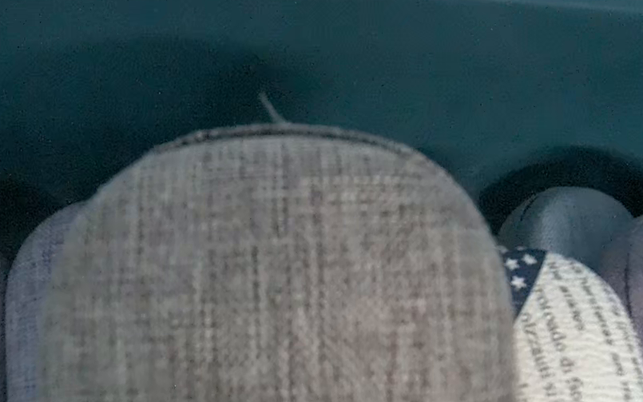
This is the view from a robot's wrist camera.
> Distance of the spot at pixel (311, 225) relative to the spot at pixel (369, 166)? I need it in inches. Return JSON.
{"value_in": 0.4}
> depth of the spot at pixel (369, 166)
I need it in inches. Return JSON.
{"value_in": 2.7}
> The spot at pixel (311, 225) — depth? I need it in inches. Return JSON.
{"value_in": 2.5}
